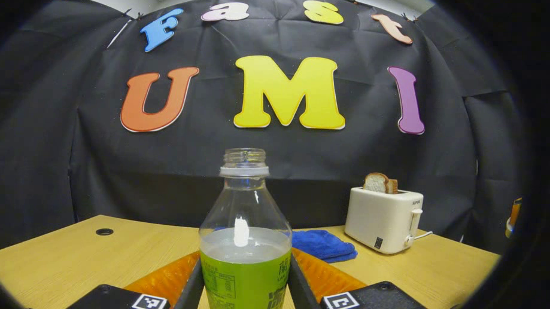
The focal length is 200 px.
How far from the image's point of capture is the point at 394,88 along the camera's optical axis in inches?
22.54

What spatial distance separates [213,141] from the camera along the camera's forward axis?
1.633ft

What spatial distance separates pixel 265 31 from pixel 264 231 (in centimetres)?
74.1

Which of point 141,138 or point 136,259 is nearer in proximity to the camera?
point 136,259

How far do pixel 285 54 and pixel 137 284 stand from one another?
69.1 cm

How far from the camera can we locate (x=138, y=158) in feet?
1.53

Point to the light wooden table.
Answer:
(58,259)

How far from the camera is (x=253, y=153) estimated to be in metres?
0.11

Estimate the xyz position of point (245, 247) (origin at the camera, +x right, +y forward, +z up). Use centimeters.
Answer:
(-1.5, 9.0, -5.6)

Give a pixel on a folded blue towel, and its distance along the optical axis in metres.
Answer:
(322,245), 0.339 metres

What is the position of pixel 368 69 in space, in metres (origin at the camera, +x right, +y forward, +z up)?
(0.362, 0.589, 0.367)

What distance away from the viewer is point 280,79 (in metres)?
0.54

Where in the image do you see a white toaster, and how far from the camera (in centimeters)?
[381, 217], 35.4 centimeters

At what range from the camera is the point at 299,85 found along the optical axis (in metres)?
0.54

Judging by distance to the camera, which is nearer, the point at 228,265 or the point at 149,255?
the point at 228,265

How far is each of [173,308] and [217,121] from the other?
1.673ft

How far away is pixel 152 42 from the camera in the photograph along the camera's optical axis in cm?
56.2

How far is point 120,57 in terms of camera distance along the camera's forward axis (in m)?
0.52

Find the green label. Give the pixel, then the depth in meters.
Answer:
(246, 294), 0.082 meters

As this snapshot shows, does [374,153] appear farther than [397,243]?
Yes

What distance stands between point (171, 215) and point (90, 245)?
0.27 meters
